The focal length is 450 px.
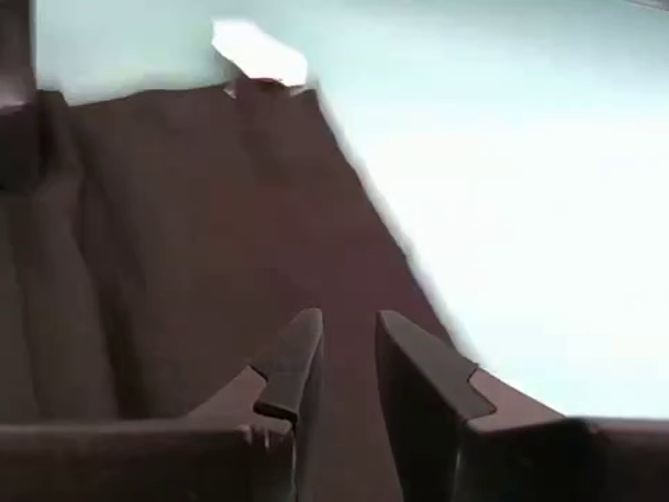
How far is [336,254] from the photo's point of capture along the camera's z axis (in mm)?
214

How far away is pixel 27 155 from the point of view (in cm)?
18.3

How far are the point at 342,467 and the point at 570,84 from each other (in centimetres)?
30.7

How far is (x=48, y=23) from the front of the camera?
0.248 meters

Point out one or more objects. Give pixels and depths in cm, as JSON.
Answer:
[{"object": "white tag", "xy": [258, 56], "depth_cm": 27.2}]

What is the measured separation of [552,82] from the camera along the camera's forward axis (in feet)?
1.076

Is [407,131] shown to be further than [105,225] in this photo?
Yes

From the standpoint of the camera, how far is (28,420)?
0.488 feet

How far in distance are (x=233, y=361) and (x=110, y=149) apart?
122mm

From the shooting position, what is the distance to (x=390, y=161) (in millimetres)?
254

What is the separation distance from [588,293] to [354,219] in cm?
12.6

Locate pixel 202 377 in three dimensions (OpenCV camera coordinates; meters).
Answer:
(-0.051, 0.049, 0.171)

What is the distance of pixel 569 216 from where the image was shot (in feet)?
0.858

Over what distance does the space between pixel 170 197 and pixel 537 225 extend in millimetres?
194

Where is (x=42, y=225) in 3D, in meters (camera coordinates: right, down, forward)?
(-0.125, -0.011, 0.185)

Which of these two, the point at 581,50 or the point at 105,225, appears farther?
the point at 581,50

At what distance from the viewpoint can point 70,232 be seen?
0.187 meters
